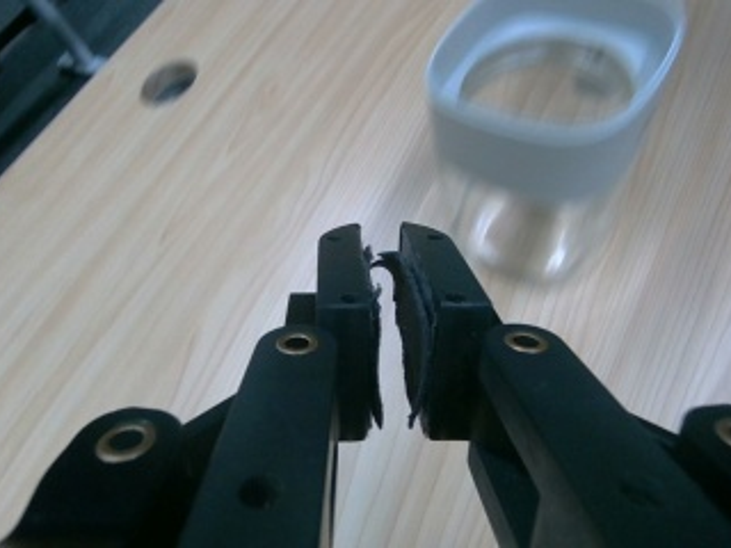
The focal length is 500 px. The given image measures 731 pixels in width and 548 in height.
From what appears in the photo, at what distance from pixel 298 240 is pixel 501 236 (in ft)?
0.37

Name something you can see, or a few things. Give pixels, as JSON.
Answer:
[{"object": "clear jar", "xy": [551, 126]}]

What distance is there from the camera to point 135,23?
164.5 cm

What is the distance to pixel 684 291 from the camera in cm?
22.5

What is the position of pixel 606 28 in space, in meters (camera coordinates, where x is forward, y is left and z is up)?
(0.312, -0.149, 0.152)

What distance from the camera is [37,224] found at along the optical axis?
13.37 inches

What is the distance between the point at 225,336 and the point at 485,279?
0.14m

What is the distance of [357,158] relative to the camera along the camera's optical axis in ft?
1.00

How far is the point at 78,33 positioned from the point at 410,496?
2045mm

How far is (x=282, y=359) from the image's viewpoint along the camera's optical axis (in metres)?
0.07

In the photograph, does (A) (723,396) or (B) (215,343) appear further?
(B) (215,343)

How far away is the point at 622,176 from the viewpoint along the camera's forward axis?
25.8 centimetres

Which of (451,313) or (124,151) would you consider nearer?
(451,313)

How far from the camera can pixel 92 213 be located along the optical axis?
33.3 centimetres

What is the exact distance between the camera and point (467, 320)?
0.273ft

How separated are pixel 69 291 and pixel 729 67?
406 millimetres

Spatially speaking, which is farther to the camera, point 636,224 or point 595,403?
point 636,224

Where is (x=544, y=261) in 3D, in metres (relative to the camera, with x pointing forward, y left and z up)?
(0.245, -0.087, 0.006)
